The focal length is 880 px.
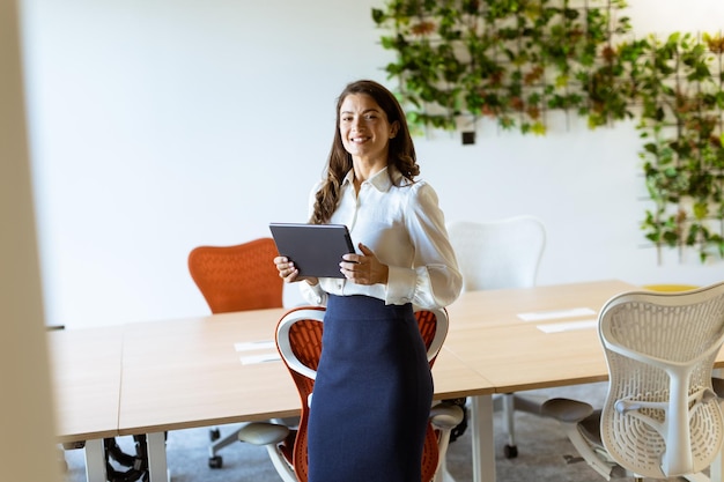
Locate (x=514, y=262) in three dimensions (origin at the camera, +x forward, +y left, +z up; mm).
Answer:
(4344, -747, -108)

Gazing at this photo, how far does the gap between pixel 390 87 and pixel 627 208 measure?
1.82m

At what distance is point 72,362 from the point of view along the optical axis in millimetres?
3139

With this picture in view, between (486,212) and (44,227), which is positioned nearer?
(44,227)

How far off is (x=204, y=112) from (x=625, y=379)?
11.5 ft

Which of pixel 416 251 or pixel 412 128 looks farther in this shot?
pixel 412 128

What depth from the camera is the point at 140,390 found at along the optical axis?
2711 millimetres

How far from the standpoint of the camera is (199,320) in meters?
3.75

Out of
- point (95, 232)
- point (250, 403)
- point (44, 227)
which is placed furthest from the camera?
point (95, 232)

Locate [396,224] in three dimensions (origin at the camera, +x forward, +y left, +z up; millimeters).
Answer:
(2166, -84, 40)

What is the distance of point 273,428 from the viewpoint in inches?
96.9

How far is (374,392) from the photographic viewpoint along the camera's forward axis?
7.01 feet

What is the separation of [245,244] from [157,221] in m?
1.44

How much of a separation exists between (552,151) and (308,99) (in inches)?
65.3

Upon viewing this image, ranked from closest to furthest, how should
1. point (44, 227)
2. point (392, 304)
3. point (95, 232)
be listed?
point (44, 227), point (392, 304), point (95, 232)

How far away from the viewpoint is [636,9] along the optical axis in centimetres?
584

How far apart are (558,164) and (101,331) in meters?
3.36

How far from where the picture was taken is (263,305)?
4.12 m

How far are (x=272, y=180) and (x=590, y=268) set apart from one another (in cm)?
222

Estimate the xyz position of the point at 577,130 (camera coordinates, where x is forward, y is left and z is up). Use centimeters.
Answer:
(587, -143, 74)

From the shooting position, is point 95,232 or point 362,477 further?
point 95,232

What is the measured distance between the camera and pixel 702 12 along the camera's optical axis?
593cm

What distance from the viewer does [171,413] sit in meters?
2.45
